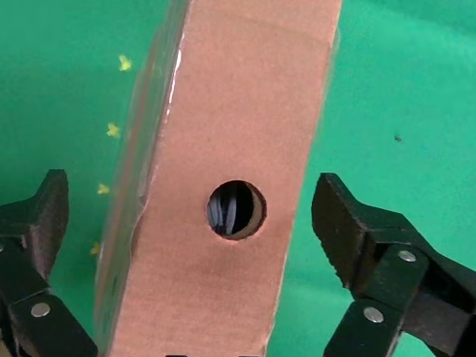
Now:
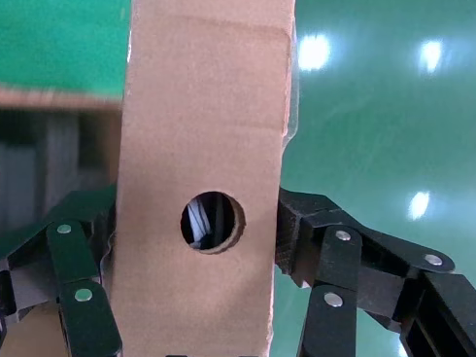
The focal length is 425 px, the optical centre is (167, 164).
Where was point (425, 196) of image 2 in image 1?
out of view
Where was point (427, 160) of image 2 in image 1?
out of view
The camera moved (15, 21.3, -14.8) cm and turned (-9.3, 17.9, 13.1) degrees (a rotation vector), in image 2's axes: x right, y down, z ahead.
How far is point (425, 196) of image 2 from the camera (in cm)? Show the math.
In image 1: out of view, so can't triangulate
Estimated depth ≈ 71.1 cm
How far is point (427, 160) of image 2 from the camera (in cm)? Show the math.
In image 1: out of view, so can't triangulate
Estimated depth ≈ 70.3 cm
